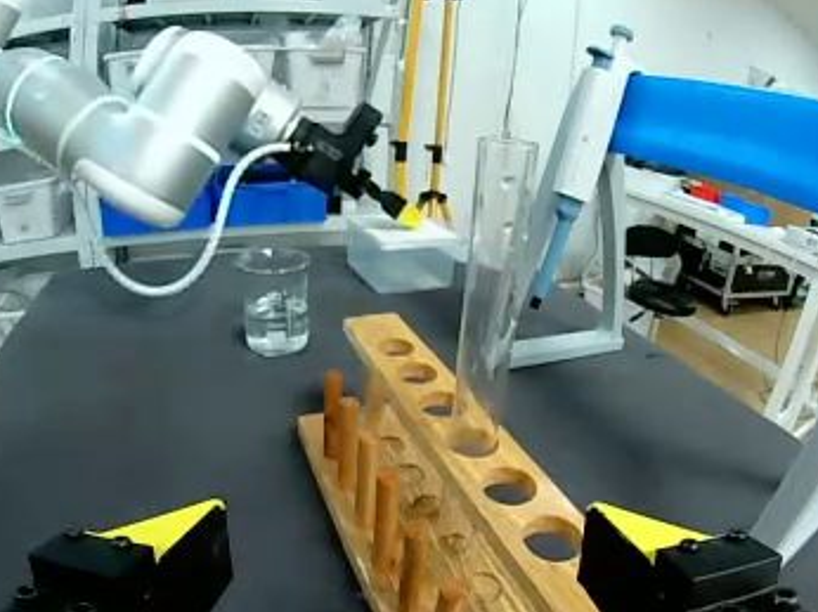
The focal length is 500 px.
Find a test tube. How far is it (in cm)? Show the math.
Location: (497, 280)
Endpoints: (463, 294), (524, 300)
Size in the image = sqrt((524 - 463)^2 + (300 - 294)^2) = 61 px
Actual size: about 2.3 cm
Depth = focal length * actual size / size in the image = 500 * 2.3 / 61 = 18.9 cm
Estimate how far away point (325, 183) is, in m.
0.53
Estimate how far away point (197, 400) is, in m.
0.36
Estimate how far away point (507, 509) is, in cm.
17.2
